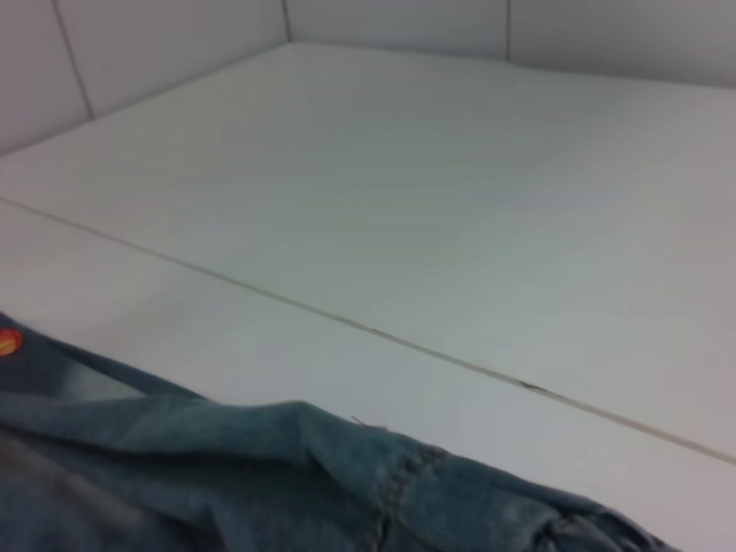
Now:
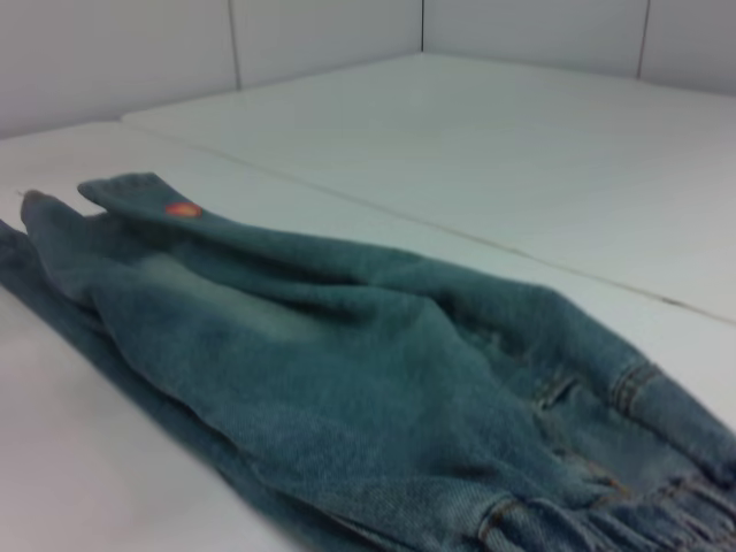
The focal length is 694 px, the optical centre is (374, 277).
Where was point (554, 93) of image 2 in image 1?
[429, 83]
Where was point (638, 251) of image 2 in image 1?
[506, 303]
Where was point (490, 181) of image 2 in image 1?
[360, 219]
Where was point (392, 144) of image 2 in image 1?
[259, 176]
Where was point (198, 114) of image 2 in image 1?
[46, 155]
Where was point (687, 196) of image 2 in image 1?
[555, 216]
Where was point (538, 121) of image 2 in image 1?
[412, 124]
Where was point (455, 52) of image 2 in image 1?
[325, 40]
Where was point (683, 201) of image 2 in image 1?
[552, 225]
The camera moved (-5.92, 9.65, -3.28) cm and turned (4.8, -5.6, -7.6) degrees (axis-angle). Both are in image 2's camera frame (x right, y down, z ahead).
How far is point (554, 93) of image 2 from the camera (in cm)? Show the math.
Match in image 1: (429, 83)
Lens distortion: small
Corrected for the turn = (429, 83) rotated by (-4.8, 5.6, 7.6) degrees = (518, 155)
Parallax in y = 155 − 93 = 62 px
Pixels from centre = 155 − 277 = -122 px
Depth = (focal length × move down − pixels from centre × move ahead) ÷ parallax = (694 × 9.65 − (-122) × (-3.28)) ÷ 62 = (6697.1 − 400.16) ÷ 62 = 6296.94 ÷ 62 = 101.6 cm
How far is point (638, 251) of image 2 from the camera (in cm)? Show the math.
Match in image 1: (506, 303)
Lens distortion: small
Corrected for the turn = (506, 303) rotated by (-4.8, 5.6, 7.6) degrees = (570, 385)
Parallax in y = 385 − 251 = 134 px
Pixels from centre = 385 − 277 = 108 px
Depth = (focal length × move down − pixels from centre × move ahead) ÷ parallax = (694 × 9.65 − 108 × (-3.28)) ÷ 134 = (6697.1 − (-354.24)) ÷ 134 = 7051.34 ÷ 134 = 52.6 cm
